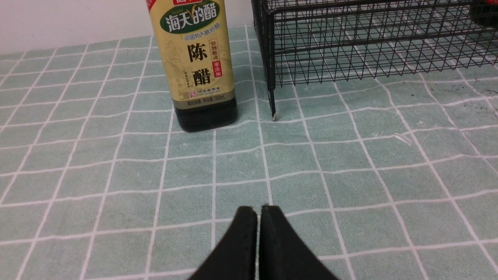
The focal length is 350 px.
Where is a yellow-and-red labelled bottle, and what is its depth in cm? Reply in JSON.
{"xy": [189, 20], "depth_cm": 28.9}
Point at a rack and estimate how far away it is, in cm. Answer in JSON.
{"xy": [402, 49], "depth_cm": 46.2}
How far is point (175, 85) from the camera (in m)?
0.33
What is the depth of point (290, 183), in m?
0.31
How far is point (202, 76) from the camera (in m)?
0.33
